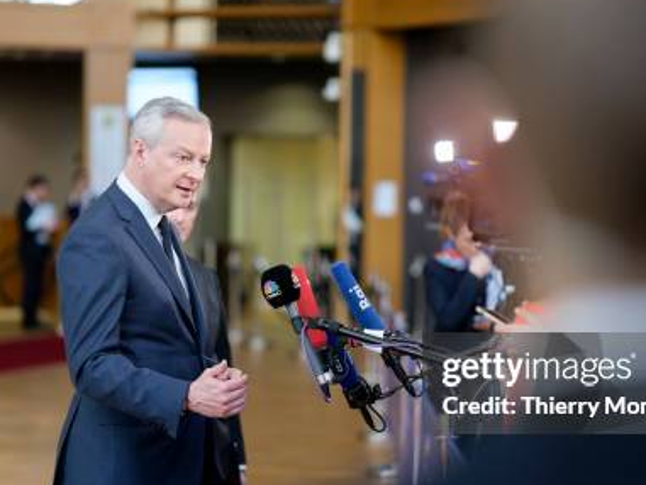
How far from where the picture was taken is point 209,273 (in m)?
3.37

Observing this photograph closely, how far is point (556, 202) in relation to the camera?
2.48 metres

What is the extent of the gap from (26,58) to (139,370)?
15860 mm

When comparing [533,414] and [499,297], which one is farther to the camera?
[499,297]

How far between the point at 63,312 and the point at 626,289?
1.03 metres

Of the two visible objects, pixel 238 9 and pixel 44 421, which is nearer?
pixel 44 421

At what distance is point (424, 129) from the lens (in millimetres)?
15546

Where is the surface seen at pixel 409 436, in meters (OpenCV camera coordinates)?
(0.31, 0.70, 5.87)

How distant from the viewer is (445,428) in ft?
8.39

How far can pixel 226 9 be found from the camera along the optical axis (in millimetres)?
18046

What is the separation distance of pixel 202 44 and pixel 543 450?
16483 millimetres

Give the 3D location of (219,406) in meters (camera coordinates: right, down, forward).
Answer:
(-0.17, 0.27, 2.66)

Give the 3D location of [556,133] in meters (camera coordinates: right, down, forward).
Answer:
(0.36, -0.17, 2.51)

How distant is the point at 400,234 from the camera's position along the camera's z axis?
15.7 metres

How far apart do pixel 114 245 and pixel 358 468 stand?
2.15m

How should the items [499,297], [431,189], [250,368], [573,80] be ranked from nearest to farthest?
[573,80] → [499,297] → [431,189] → [250,368]

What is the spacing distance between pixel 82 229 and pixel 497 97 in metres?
0.84

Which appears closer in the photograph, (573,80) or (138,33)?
(573,80)

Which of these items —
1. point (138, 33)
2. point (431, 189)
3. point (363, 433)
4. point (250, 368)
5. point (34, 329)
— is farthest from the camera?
point (138, 33)

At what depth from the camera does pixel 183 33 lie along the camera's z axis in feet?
59.8

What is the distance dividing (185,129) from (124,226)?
0.65 feet

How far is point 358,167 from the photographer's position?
620 inches

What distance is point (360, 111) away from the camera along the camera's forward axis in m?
15.8
